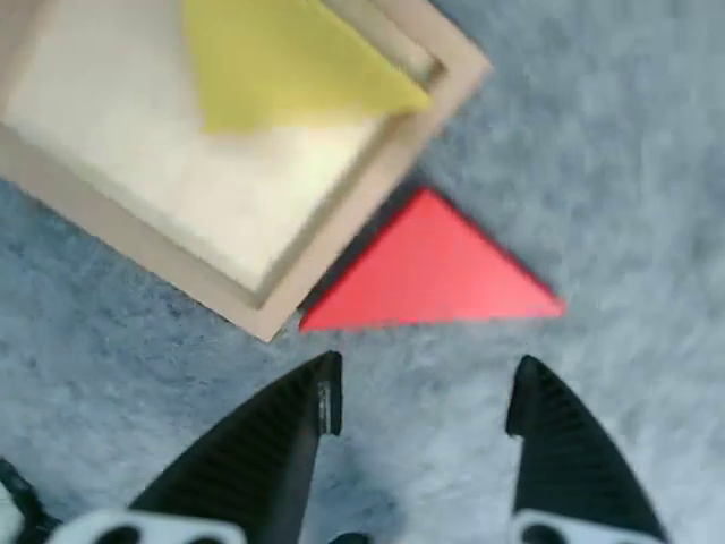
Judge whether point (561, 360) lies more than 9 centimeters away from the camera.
Yes.
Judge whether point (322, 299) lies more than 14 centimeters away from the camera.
Yes.
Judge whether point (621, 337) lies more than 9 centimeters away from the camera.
Yes.
